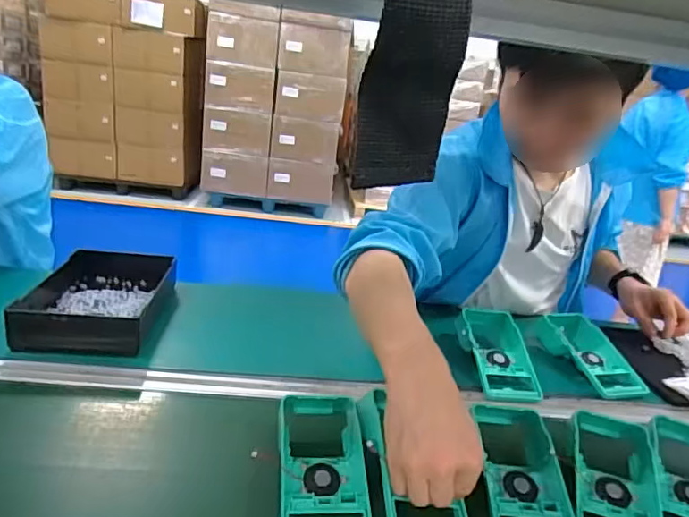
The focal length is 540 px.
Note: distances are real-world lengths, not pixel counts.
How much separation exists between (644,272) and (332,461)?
2.543m

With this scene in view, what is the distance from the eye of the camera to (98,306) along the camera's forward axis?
31.69 inches

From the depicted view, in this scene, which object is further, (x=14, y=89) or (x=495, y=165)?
(x=14, y=89)

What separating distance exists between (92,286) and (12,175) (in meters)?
0.276

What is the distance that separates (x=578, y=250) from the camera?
0.945 metres

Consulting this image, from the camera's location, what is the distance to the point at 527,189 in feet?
2.812

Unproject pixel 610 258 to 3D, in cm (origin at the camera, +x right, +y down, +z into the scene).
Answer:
(52.3, -0.1, 103.9)

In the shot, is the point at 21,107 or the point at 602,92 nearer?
the point at 602,92

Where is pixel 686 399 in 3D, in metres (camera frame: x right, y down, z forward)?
(0.483, 0.198, 0.743)

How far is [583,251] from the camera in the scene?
946 mm

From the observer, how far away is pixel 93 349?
0.705 meters

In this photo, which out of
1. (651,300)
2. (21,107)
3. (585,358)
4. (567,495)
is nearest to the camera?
(567,495)

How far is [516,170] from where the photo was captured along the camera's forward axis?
85.1 cm

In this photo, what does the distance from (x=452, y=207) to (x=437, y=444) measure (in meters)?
0.404

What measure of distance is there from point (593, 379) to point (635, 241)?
2.156 metres

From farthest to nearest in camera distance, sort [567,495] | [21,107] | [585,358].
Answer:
[21,107], [585,358], [567,495]

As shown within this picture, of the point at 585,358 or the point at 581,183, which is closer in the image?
the point at 585,358

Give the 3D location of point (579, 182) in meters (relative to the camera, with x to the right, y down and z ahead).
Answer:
(0.399, -0.130, 0.901)

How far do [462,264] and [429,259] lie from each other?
0.181 metres

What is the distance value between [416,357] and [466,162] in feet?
1.274

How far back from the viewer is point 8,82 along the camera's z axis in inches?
39.08

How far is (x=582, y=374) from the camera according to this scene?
2.563ft

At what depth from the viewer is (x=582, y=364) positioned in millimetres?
776
